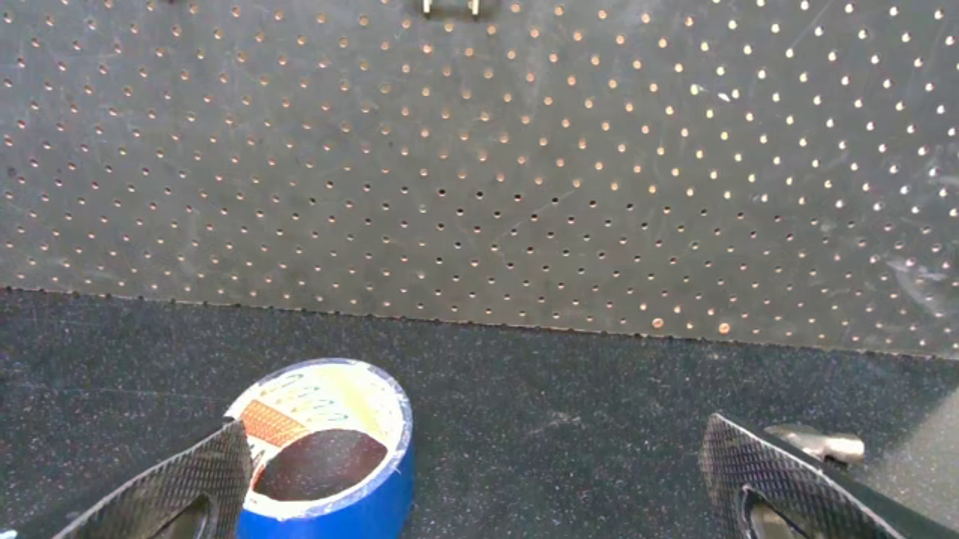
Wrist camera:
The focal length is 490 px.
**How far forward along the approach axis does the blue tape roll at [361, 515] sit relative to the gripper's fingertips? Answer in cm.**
I'd say 5.4 centimetres.

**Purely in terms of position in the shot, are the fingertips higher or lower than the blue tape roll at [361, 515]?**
In the shot, the fingertips appear higher than the blue tape roll at [361, 515].

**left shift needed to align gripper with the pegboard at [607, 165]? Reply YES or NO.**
NO

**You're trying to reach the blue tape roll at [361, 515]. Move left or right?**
My answer: left.

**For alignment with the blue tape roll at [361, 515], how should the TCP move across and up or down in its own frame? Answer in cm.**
Move the gripper 4.8 centimetres to the left and 10.6 centimetres down.

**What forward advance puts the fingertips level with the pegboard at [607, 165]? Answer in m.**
About 0.245 metres.

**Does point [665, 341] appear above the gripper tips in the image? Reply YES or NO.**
YES.

